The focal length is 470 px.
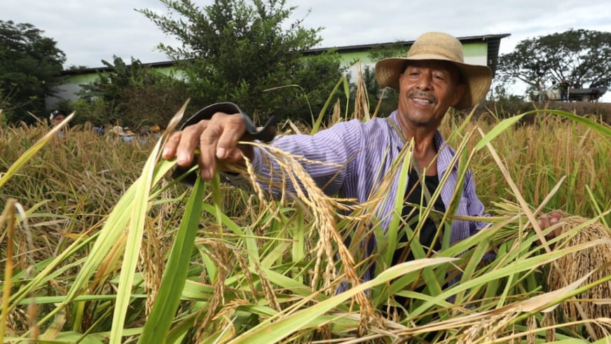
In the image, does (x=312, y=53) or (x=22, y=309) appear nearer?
(x=22, y=309)

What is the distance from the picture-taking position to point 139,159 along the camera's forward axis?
3563 millimetres

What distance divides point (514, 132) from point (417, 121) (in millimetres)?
1933

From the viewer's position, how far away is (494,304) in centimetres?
83

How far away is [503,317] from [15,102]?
27.6 m

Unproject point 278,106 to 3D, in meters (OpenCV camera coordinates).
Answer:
(-0.54, -1.35, 9.68)

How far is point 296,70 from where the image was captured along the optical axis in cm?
1011

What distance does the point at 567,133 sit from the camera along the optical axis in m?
2.39

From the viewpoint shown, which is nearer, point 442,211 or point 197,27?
point 442,211

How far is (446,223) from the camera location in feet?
3.39

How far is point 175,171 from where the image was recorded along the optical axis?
0.76 m

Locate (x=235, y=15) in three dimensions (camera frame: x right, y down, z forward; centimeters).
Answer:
(-150, -342, 1034)

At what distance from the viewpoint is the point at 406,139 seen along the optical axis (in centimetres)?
171

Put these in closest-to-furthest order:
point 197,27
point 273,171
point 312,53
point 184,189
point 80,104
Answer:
1. point 273,171
2. point 184,189
3. point 197,27
4. point 312,53
5. point 80,104

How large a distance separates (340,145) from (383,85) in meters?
0.74

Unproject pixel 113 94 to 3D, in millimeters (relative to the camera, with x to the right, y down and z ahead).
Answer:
(-7751, -3161, 19922)

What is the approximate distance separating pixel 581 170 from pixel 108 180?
2.52 meters

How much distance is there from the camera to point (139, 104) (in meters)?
11.4

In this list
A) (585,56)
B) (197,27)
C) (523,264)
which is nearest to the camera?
(523,264)

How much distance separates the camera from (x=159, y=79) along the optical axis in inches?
440

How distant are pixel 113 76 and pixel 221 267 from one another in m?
22.4

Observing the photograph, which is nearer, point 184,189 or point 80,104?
point 184,189

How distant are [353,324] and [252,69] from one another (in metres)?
9.75
